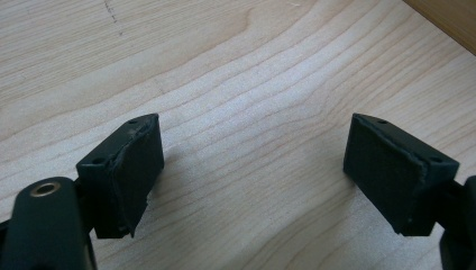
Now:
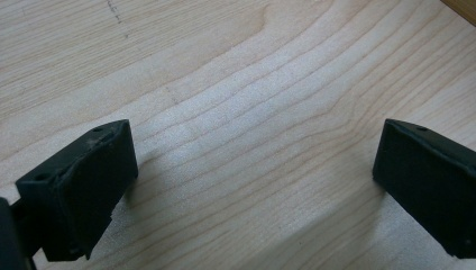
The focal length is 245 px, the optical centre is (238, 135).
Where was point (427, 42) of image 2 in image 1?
[397, 42]
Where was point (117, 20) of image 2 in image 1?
[113, 20]
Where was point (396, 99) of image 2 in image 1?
[366, 92]
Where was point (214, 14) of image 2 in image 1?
[202, 15]
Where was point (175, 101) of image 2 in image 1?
[162, 92]
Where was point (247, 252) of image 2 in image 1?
[222, 226]
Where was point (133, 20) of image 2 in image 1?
[127, 20]
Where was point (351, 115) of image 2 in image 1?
[324, 106]
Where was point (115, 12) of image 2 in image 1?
[111, 13]
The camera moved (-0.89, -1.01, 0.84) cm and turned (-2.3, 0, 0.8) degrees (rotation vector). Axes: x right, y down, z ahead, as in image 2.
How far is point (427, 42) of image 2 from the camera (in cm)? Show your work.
In image 1: (397, 42)
Lens distortion: small
With the camera's turn undone = (397, 42) rotated by (2.3, 0, -0.8) degrees = (398, 28)
Parallax in x = 398 - 427 = -29 px
Pixels from centre = 398 - 238 = 160 px
Depth = (focal length * move right - pixels from centre * move ahead) / parallax = (245 * (-0.89) - 160 * 0.84) / (-29) = (-218.05 - 134.4) / (-29) = -352.45 / (-29) = 12.2 cm
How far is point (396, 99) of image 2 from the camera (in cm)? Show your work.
In image 1: (366, 92)
Lens distortion: small
With the camera's turn undone = (366, 92) rotated by (2.3, 0, -0.8) degrees = (366, 80)
Parallax in x = 366 - 396 = -30 px
Pixels from centre = 366 - 238 = 128 px
Depth = (focal length * move right - pixels from centre * move ahead) / parallax = (245 * (-0.89) - 128 * 0.84) / (-30) = (-218.05 - 107.52) / (-30) = -325.57 / (-30) = 10.9 cm
